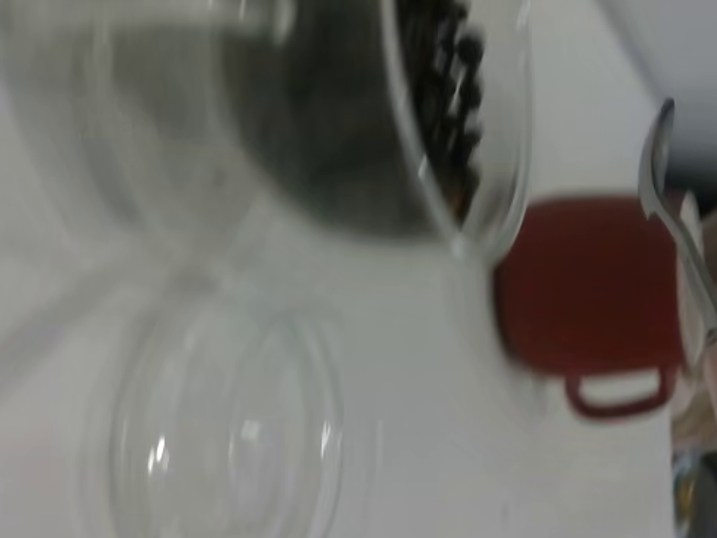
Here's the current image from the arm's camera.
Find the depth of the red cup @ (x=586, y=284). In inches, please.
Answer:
15.7 inches
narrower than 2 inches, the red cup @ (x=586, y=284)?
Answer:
No
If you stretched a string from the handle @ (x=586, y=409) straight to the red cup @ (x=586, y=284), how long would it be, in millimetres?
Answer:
98 millimetres
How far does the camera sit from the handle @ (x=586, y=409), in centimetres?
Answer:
47.3 centimetres
